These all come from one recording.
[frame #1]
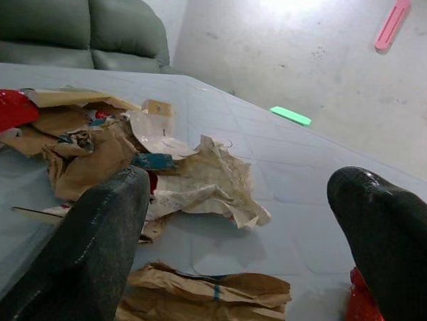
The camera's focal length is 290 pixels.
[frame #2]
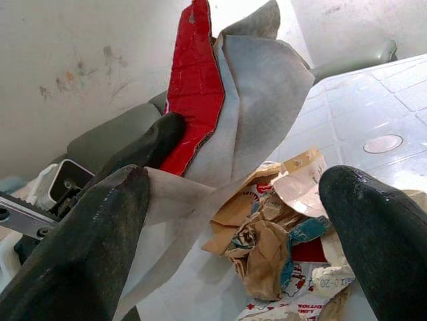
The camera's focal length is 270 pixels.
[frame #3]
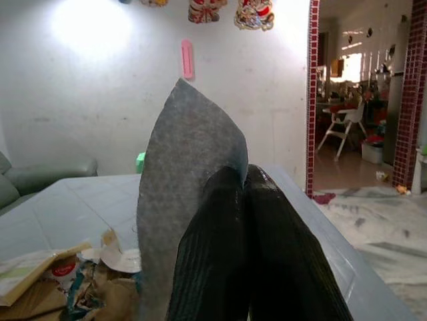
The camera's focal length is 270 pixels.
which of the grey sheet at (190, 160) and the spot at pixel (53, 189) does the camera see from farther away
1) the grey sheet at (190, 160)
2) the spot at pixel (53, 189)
2
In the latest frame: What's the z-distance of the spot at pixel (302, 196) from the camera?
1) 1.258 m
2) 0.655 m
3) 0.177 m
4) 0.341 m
2
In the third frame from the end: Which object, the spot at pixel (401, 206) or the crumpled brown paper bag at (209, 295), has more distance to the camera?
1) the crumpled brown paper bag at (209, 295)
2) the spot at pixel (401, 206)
1
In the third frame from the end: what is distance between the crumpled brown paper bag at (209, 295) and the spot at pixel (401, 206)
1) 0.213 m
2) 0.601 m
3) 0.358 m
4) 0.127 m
4
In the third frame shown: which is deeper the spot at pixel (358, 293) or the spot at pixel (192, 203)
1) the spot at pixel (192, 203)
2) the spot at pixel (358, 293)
2
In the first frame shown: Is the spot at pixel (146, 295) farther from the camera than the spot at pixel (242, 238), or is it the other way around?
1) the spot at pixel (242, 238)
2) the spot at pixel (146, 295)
1
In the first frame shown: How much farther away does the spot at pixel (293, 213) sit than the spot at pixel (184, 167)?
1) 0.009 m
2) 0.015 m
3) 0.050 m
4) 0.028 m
3
